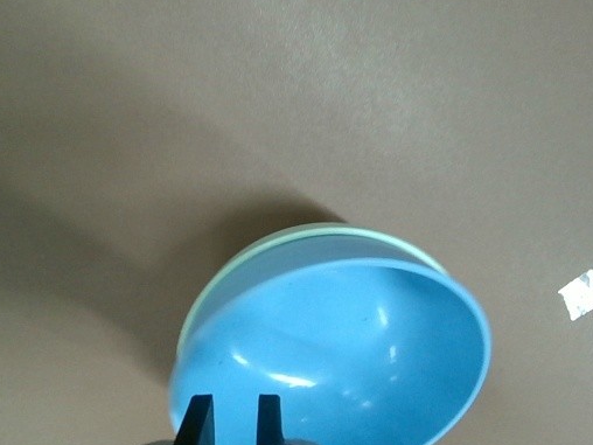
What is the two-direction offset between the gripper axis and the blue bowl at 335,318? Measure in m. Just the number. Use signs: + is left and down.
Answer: [-0.046, -0.022]
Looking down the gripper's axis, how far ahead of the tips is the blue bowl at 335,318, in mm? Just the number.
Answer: 66
